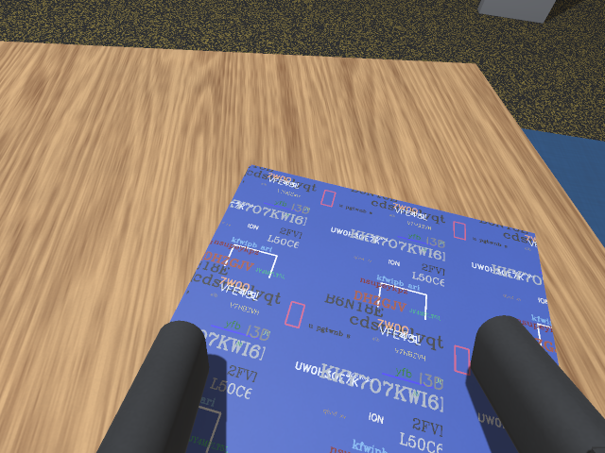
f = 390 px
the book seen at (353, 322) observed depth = 11.9 cm
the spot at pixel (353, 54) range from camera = 160.2 cm
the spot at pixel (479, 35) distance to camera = 183.3 cm
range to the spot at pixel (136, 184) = 18.2 cm
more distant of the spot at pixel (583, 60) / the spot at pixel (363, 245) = The spot at pixel (583, 60)
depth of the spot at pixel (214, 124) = 21.6 cm
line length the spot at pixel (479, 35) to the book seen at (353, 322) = 212.3 cm
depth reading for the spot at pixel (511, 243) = 14.6 cm
